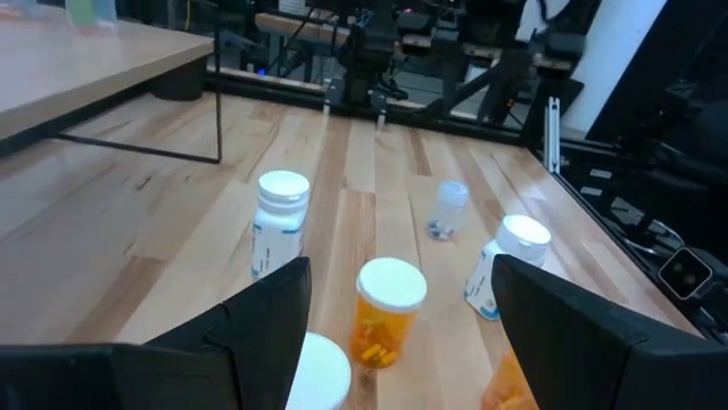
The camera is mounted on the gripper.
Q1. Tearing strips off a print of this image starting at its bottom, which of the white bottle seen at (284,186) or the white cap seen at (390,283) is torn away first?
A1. the white cap

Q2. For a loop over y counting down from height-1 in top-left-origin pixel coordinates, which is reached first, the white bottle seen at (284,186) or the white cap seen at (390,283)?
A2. the white cap

